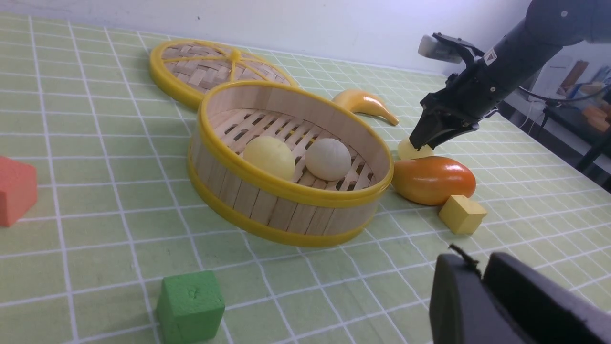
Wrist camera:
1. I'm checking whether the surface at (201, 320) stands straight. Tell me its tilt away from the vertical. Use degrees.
5 degrees
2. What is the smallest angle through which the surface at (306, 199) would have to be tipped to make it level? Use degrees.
84 degrees
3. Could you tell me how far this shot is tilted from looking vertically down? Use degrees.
58 degrees
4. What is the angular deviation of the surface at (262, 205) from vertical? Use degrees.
2 degrees
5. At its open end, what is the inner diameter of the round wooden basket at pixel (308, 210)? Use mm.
206 mm
